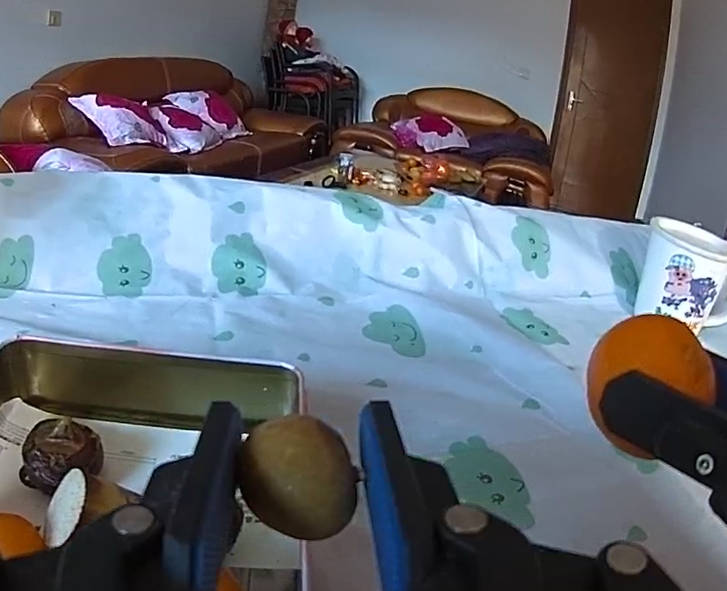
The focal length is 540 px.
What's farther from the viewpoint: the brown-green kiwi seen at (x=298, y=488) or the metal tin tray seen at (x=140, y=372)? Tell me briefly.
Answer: Farther: the metal tin tray
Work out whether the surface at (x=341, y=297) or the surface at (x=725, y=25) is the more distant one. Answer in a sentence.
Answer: The farther one is the surface at (x=725, y=25).
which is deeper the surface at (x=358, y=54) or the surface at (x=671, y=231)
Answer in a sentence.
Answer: The farther one is the surface at (x=358, y=54).
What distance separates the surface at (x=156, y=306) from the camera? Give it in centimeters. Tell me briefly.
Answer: About 36.9 cm from the camera.
